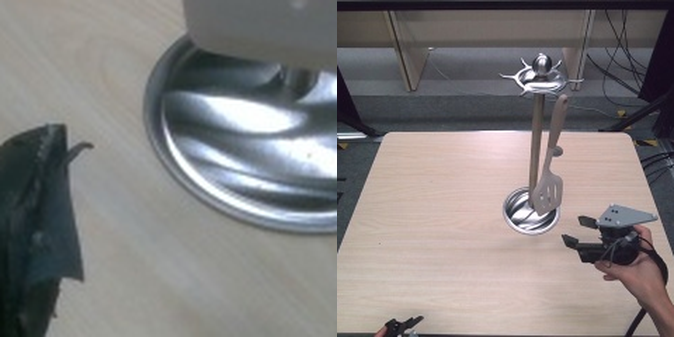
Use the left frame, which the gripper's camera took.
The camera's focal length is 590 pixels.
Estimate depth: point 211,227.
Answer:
25.5 centimetres
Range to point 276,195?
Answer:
25.9 centimetres
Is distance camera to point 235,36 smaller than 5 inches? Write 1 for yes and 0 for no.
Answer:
0
